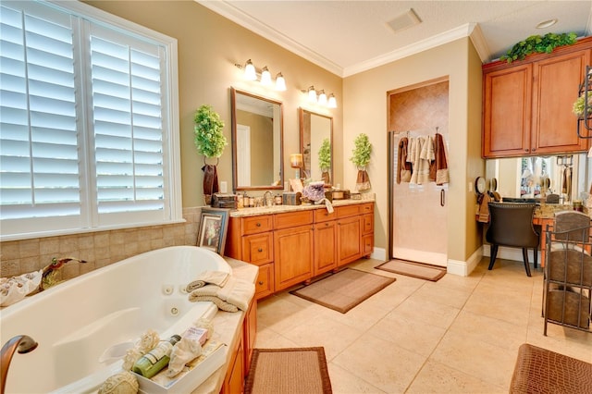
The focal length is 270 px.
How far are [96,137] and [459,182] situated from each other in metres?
3.83

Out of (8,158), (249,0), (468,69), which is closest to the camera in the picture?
(8,158)

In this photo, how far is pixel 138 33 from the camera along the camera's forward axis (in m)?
2.13

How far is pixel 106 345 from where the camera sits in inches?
64.1

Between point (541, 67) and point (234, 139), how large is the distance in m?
4.05

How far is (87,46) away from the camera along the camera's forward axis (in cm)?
191

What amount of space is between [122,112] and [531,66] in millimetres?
4840

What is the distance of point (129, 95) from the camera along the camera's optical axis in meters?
2.11

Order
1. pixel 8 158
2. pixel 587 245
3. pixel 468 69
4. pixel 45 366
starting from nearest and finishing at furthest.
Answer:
pixel 45 366, pixel 8 158, pixel 587 245, pixel 468 69

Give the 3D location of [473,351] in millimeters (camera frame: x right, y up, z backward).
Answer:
(1259, -1102, -1894)

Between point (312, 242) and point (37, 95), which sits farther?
point (312, 242)

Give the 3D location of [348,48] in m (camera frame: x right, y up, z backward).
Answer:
(0.72, 2.03, -3.65)

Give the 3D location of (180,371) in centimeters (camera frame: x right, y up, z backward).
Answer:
(-37, -56, -85)

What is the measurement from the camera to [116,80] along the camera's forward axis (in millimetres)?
2045

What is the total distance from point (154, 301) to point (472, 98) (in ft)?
13.7

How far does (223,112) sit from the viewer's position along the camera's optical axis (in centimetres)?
276

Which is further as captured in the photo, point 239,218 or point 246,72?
point 246,72

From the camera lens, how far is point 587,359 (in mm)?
1791

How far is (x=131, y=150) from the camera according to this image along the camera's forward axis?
2.13 m

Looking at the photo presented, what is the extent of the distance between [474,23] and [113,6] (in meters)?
3.69

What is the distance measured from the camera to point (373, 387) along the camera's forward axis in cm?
159

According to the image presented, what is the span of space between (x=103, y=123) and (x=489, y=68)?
477 centimetres
